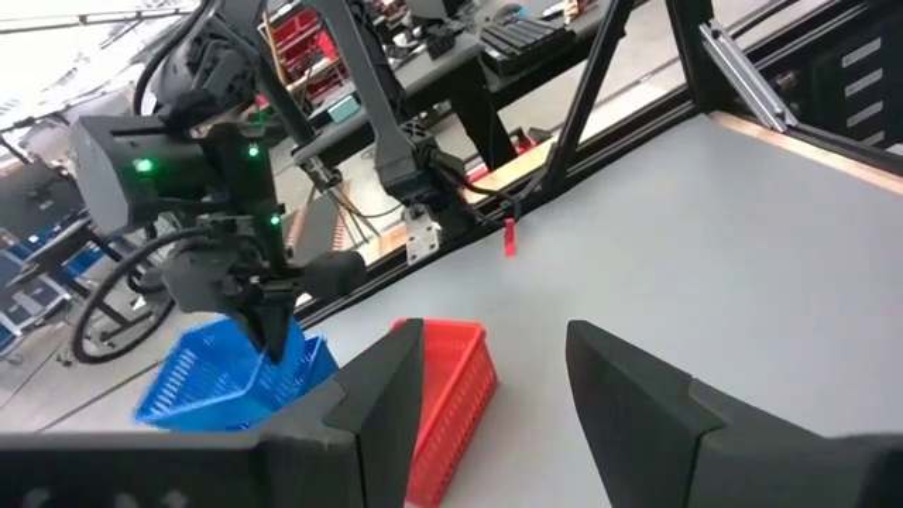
How far left/right, up/down and in/out from the fingertips is the red basket near <459, 369>, in millimeters? -> 8mm to the left; 152mm down; 215mm forward
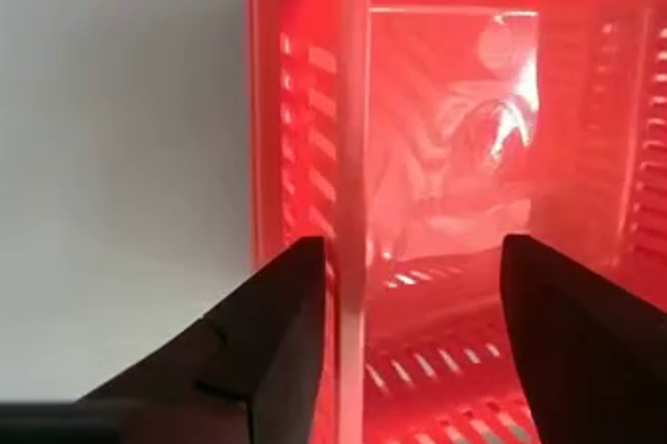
How far left/right, up/down and in/out from the fingertips is the red basket near <567, 83>, in millimeters? -> 52mm to the right; 8mm up; 108mm forward
